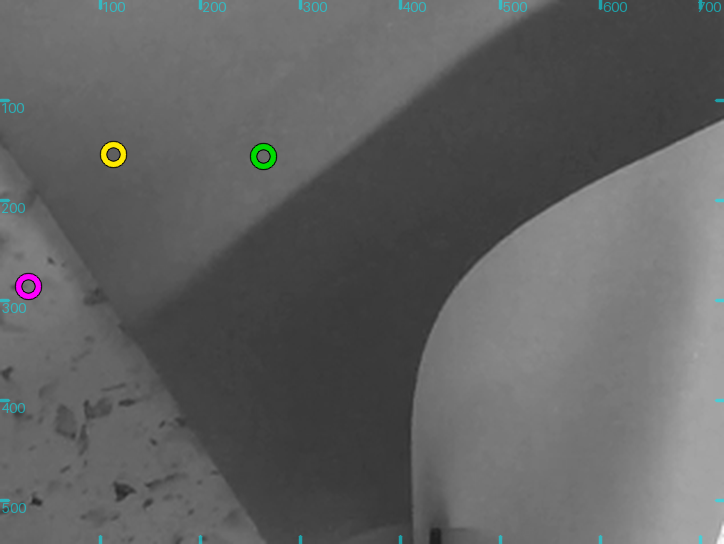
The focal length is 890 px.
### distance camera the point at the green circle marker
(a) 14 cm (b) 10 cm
b

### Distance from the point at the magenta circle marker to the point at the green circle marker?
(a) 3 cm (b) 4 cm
a

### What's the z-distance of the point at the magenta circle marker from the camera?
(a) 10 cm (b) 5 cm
a

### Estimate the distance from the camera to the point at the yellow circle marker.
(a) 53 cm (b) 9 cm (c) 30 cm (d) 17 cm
b

